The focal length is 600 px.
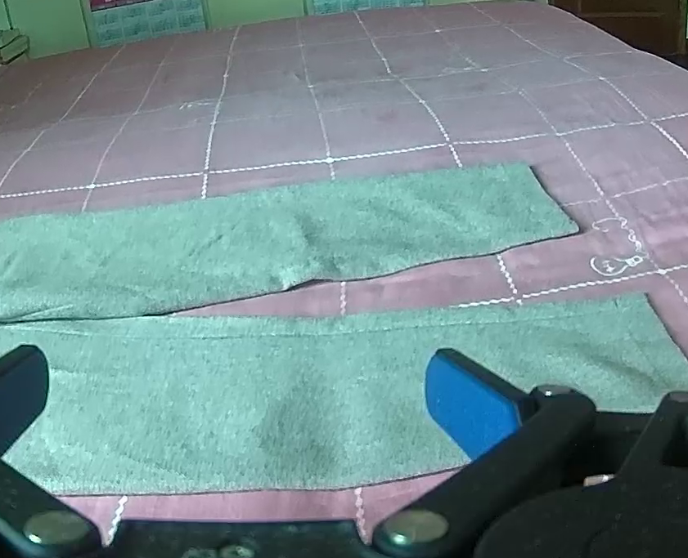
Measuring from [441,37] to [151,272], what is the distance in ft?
2.88

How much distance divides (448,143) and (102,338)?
1.589 feet

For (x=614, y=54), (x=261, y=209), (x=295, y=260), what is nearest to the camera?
(x=295, y=260)

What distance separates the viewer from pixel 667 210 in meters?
0.60

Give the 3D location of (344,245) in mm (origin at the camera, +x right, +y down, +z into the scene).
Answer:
(1, -33, 603)

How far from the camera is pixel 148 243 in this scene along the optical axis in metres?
0.62

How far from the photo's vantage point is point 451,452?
0.38 m

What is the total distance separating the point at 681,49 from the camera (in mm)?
2656

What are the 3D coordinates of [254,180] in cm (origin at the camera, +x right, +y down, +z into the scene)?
(-10.8, -11.9, 72.2)

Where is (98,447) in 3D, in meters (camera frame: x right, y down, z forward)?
(-0.170, 0.125, 0.401)

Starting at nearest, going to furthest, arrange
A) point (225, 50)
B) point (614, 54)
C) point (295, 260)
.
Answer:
1. point (295, 260)
2. point (614, 54)
3. point (225, 50)

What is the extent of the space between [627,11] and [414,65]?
218.4 cm

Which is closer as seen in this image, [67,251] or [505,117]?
[67,251]

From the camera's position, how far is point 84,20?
1.85m

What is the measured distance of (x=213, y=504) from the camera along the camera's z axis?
0.36 m

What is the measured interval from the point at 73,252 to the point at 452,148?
471mm

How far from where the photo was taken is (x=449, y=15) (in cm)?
135.0

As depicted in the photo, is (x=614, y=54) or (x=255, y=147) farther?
(x=614, y=54)

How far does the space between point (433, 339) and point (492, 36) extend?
0.92 metres

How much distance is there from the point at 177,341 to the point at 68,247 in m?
0.23

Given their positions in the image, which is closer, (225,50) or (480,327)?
(480,327)

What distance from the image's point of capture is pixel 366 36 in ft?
4.09

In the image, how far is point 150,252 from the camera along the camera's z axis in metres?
0.61
